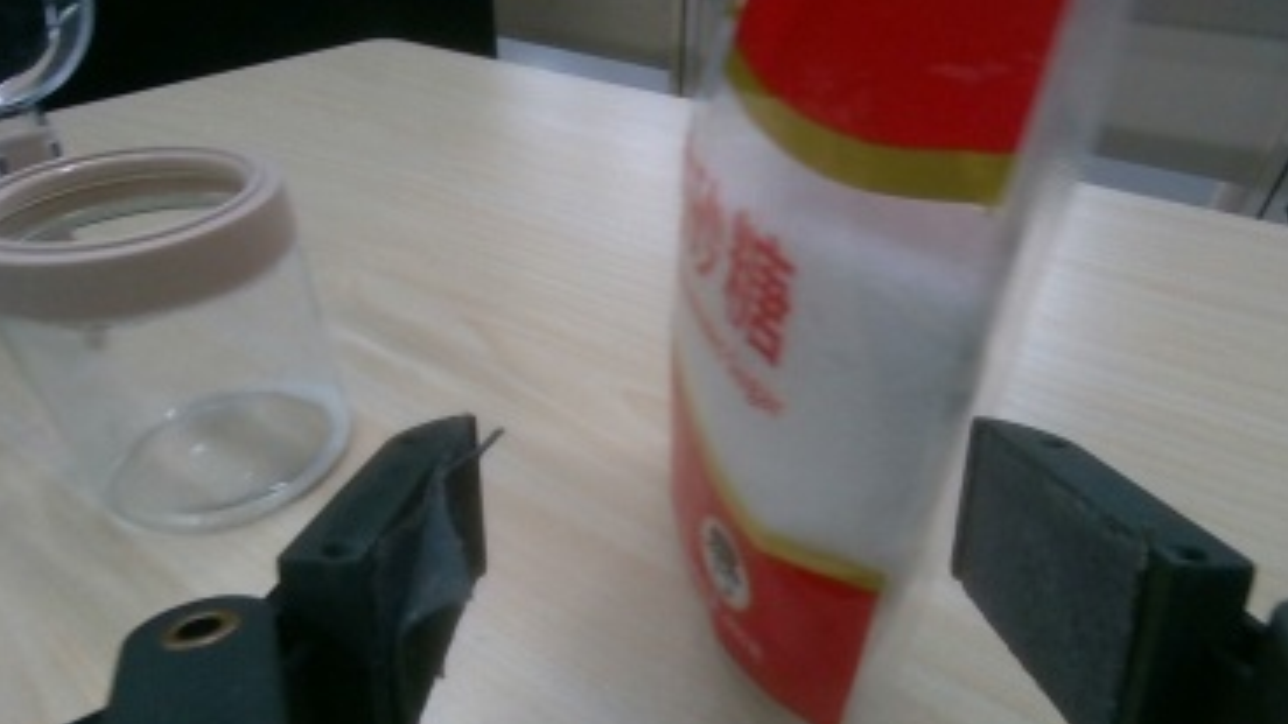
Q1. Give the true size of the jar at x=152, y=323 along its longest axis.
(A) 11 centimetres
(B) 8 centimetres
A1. A

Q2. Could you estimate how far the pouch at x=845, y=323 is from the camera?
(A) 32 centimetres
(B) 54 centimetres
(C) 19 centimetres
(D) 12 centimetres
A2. D

